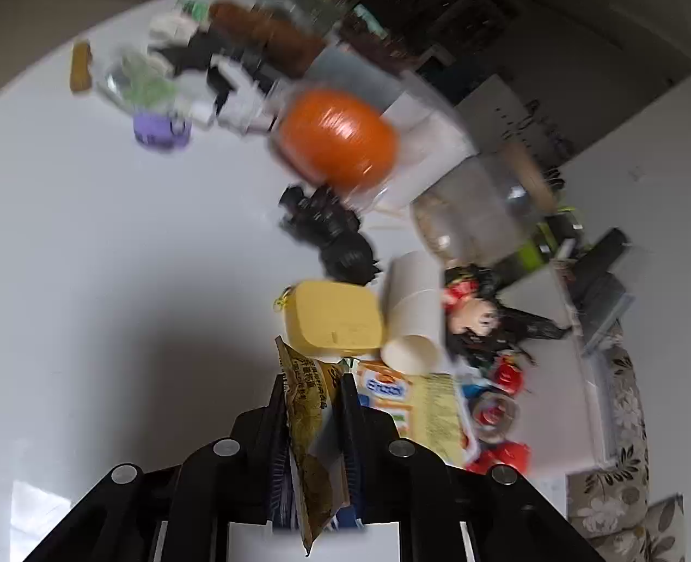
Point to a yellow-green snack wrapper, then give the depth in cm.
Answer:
(309, 431), 9.6 cm

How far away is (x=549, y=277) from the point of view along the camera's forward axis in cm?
33.9

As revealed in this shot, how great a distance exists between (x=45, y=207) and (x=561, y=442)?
0.458 meters

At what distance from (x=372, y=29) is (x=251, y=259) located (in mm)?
731

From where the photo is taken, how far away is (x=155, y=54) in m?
0.227

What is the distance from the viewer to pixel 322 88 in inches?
9.48

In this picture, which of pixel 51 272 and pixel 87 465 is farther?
pixel 51 272

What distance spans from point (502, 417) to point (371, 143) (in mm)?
261

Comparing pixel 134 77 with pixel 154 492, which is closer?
pixel 154 492

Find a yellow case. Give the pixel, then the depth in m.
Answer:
(333, 317), 0.208 m

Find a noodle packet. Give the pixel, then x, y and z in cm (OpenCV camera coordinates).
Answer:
(423, 404), at (5.6, 8.6, 22.0)

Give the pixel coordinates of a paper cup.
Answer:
[415,314]

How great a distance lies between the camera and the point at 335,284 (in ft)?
0.723

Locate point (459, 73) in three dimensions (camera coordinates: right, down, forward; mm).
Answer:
(1581, -2791, 3688)

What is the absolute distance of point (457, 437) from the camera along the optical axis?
22.1 cm

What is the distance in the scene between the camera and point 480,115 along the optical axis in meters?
2.838

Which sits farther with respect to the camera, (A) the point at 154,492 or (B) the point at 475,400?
(B) the point at 475,400

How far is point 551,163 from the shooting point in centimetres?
298.6

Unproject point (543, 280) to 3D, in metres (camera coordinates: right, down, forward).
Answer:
(0.233, -0.005, 0.344)

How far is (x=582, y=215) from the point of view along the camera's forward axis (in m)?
1.615

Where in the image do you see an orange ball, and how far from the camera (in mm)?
(341, 134), 241 mm

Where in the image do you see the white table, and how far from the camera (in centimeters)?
[69,279], 13.2 centimeters

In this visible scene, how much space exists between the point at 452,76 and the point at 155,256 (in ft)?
15.816
